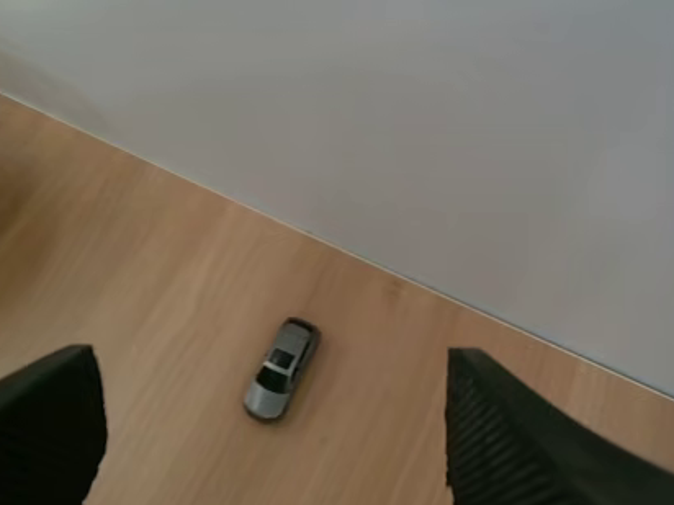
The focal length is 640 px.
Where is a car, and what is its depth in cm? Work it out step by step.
Pixel: (267, 397)
Edges: (257, 419), (305, 322)
Size in the image = sqrt((305 - 257)^2 + (419 - 322)^2) = 108 px
Real size ≈ 6.4 cm
Distance from the camera = focal length * real size / size in the image = 640 * 6.4 / 108 = 37.9 cm
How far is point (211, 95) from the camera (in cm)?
36.8
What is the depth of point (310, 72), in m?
0.309
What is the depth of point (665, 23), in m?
0.205
